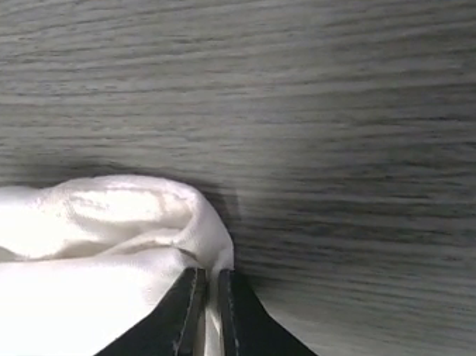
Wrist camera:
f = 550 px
Compared with the jaws, the cloth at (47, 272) is off to the left.
The forward offset of the cloth from the gripper's fingertips along the approach axis is 1.2 centimeters.
